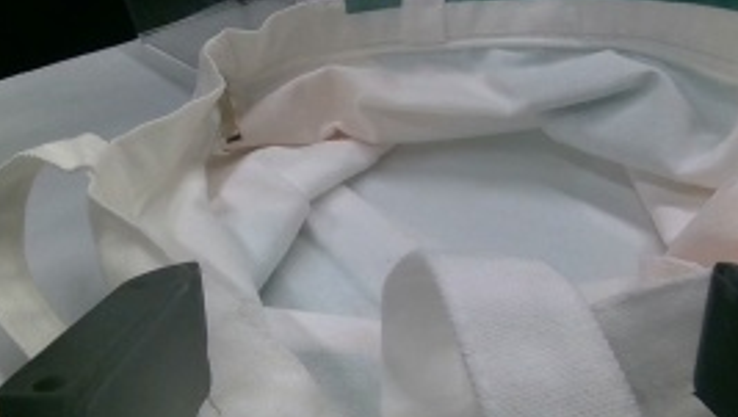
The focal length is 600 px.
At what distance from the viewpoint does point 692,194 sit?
228mm

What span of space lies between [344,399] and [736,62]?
192mm

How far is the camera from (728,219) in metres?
0.187

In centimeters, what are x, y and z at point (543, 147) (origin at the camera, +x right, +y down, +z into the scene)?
(8.9, -3.1, 30.7)

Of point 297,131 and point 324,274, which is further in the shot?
point 297,131

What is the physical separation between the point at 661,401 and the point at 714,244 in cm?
9.8

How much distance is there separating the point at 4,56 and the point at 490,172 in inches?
41.66

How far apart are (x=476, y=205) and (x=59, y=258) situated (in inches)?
8.08

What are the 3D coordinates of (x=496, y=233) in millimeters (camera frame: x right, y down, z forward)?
(55, 11, 259)

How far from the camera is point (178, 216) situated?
242 millimetres

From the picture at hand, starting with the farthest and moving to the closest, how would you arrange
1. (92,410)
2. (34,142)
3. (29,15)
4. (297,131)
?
(29,15) → (34,142) → (297,131) → (92,410)

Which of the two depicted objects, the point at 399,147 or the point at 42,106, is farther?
the point at 42,106

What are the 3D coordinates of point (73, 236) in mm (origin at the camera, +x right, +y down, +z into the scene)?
(-152, 15, 316)

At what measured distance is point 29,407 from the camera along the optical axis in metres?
0.061

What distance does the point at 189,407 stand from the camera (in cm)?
9.0

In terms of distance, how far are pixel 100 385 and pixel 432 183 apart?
0.793 ft

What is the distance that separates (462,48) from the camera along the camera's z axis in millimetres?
308

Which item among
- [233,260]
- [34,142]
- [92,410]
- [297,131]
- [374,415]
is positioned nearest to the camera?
[92,410]

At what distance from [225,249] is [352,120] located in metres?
0.111

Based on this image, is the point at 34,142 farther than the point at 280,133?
Yes

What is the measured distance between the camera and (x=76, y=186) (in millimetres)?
360

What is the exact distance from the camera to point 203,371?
0.095m

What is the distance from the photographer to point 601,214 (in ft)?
0.847
